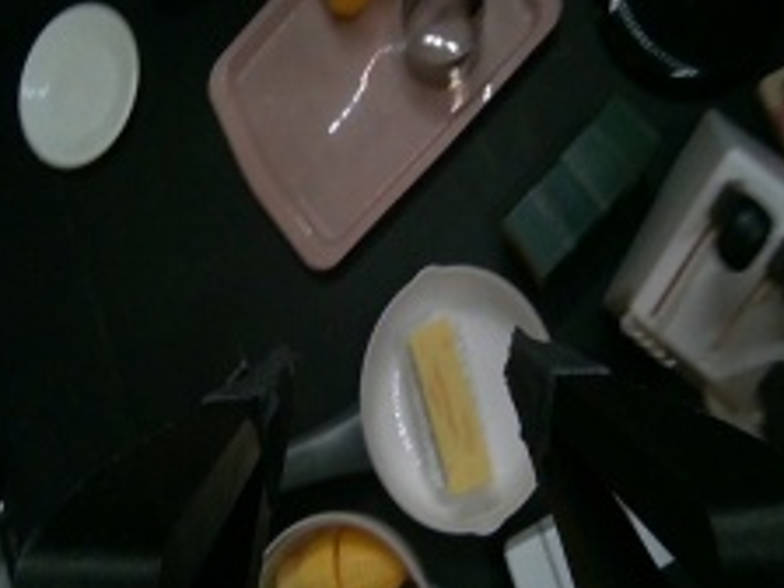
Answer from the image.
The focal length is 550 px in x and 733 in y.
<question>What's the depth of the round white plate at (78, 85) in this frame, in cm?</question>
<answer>The depth is 44.2 cm.</answer>
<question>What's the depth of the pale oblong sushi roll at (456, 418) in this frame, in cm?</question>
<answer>The depth is 32.1 cm.</answer>
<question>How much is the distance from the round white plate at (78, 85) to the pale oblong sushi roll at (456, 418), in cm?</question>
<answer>Somewhere around 36.2 cm.</answer>
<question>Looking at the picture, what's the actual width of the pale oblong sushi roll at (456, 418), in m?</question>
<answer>0.026 m</answer>
